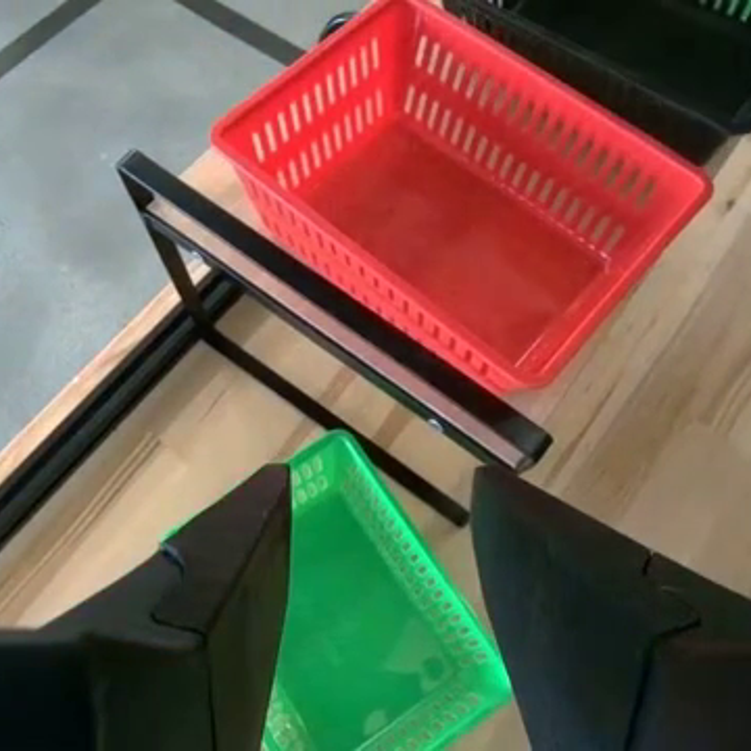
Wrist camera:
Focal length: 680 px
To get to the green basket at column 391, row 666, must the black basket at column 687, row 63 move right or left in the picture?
Left.

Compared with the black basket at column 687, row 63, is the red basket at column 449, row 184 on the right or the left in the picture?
Left.

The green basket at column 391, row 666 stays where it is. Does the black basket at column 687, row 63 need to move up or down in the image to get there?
Down.

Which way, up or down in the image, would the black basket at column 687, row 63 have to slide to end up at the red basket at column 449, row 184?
Down.

